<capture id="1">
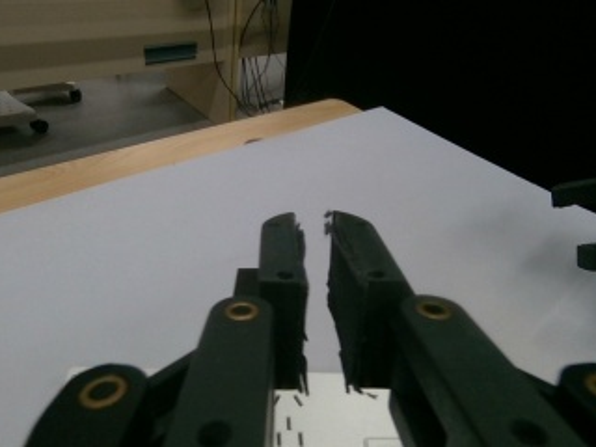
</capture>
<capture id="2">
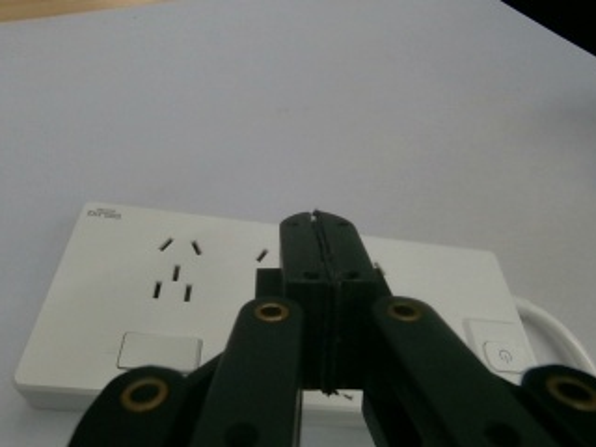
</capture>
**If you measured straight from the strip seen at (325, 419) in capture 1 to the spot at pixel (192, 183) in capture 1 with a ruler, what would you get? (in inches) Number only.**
11.7

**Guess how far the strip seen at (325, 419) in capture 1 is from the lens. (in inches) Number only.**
9.7

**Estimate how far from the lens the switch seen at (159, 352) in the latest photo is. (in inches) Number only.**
5.9

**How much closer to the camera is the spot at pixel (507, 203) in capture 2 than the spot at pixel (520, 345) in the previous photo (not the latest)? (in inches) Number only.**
2.2

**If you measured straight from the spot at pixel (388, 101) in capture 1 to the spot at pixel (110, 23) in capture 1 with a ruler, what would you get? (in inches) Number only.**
35.5

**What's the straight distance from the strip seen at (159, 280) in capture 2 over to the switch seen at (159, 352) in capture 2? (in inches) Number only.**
1.3

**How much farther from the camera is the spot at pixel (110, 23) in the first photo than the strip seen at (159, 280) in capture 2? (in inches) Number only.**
41.7

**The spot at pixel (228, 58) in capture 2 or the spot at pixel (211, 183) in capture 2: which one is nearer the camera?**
spot at pixel (211, 183) in capture 2

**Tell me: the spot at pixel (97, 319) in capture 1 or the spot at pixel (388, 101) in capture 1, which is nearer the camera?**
spot at pixel (97, 319) in capture 1

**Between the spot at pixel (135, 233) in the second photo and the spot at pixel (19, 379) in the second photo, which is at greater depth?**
spot at pixel (135, 233) in the second photo

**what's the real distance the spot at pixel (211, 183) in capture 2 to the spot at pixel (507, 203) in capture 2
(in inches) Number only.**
8.1

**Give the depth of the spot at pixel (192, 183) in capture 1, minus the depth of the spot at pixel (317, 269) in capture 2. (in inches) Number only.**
14.5

